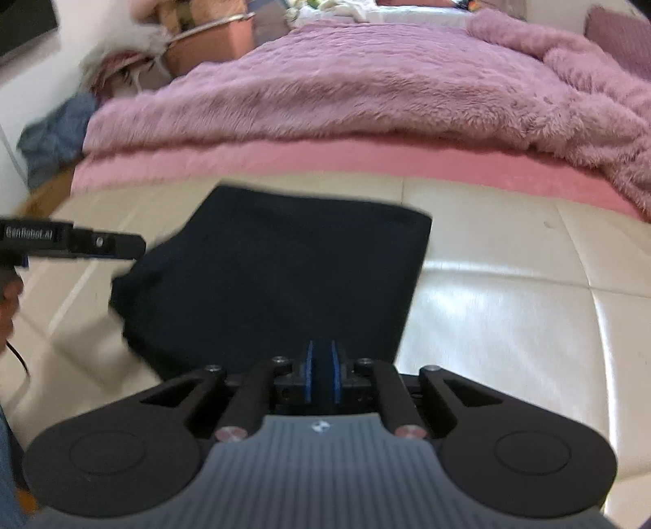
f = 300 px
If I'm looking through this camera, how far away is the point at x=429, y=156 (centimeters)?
about 37.0cm
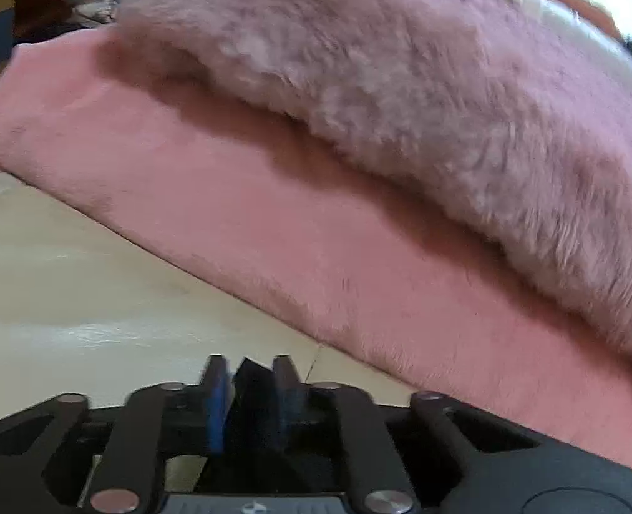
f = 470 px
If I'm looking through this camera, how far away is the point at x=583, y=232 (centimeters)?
about 24.2cm
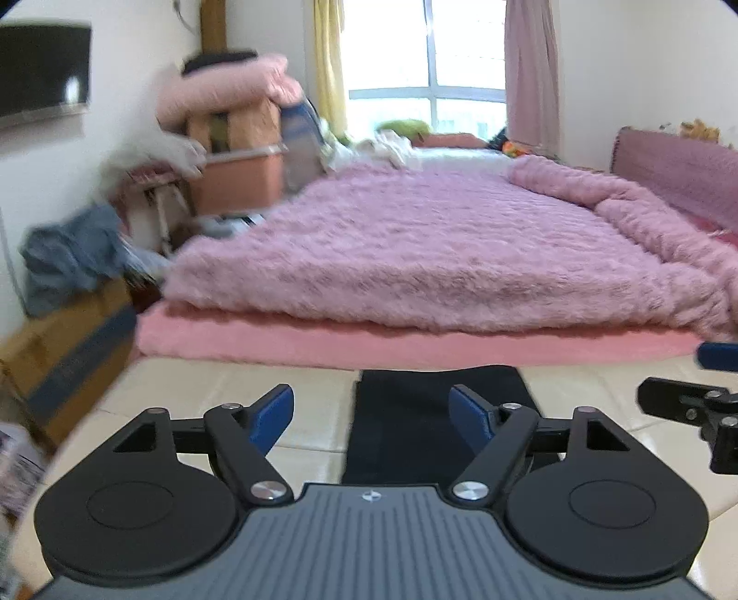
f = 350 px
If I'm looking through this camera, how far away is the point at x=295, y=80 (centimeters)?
about 177.6cm
